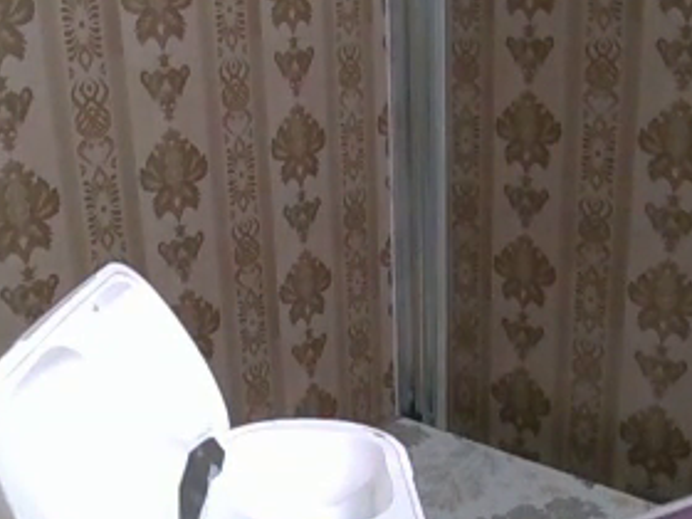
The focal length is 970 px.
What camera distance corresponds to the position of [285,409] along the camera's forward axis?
92.0 centimetres

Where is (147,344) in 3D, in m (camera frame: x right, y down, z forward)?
(-0.019, 0.008, 0.090)

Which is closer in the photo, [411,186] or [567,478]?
[567,478]

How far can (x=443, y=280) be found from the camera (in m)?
1.007

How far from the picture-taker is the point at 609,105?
0.841m

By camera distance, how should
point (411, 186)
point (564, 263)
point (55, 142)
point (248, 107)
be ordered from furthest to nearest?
point (411, 186), point (564, 263), point (248, 107), point (55, 142)

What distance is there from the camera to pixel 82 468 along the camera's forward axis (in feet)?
0.211

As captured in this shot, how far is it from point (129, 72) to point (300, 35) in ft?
0.605

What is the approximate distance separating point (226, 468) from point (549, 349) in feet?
2.874

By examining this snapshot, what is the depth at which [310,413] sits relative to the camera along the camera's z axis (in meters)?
0.947

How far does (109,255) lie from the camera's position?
741 mm

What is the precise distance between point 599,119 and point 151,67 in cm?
38.2

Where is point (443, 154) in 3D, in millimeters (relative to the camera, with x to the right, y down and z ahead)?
(95, -103, 969)

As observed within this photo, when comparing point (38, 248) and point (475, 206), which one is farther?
point (475, 206)

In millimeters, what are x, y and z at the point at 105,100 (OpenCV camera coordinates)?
(-180, -119, 716)

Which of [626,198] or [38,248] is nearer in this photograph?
[38,248]

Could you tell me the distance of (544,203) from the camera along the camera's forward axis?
905mm

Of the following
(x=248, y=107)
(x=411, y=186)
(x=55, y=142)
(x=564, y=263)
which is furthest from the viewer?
(x=411, y=186)

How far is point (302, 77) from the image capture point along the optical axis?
0.866 meters

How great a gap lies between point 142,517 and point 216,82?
0.749 meters

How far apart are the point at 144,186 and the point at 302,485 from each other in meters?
0.681

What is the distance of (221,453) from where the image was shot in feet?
0.304

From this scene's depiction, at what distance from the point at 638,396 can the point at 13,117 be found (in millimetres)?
590
